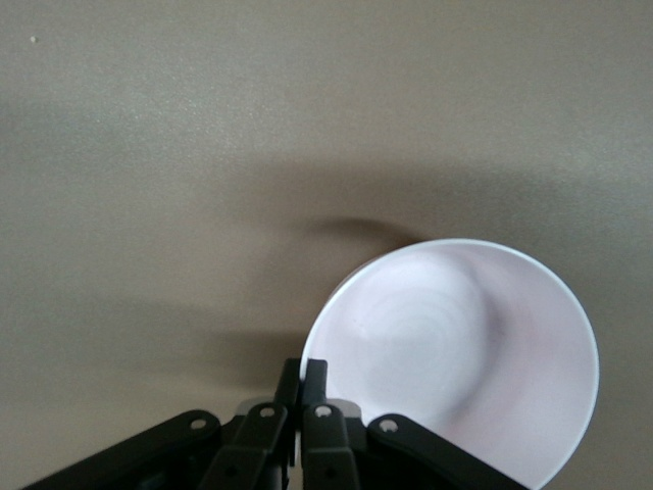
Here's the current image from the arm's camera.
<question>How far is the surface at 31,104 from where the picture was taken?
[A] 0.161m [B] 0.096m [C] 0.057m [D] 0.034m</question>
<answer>[A]</answer>
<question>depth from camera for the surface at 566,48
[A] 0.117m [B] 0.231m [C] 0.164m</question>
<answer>[C]</answer>
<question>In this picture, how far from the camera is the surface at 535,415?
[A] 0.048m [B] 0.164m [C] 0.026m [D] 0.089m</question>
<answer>[B]</answer>
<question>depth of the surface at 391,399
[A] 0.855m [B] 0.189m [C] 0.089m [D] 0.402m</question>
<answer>[B]</answer>
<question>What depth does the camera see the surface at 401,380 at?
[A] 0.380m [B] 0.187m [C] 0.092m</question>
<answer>[B]</answer>
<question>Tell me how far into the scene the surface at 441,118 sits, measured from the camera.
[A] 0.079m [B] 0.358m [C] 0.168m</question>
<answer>[C]</answer>
